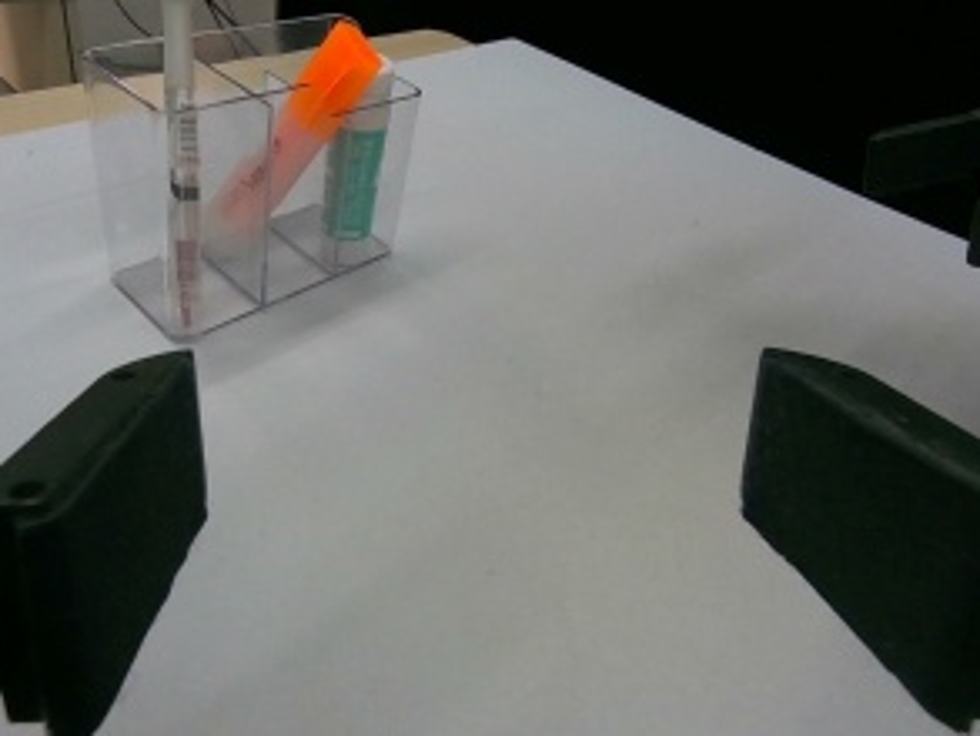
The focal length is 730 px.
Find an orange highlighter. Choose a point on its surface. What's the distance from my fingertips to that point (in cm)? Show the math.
Where the fingertips would meet: pixel (479, 386), depth ≈ 11.4 cm
Orange highlighter: pixel (346, 61), depth ≈ 28.1 cm
Ahead = object depth − fingertip depth = 28.1 − 11.4 = 16.7 cm
Right of the fingertips ≈ -3.7 cm
Down from the fingertips ≈ -11.5 cm
Total distance = √(ahead² + right² + down²) = √(16.7² + (-3.7)² + (-11.5)²) = 20.6 cm
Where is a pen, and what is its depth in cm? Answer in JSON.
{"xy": [185, 155], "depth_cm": 24.6}
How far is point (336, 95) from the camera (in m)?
0.29
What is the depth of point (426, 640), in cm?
22.2
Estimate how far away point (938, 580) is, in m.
0.07
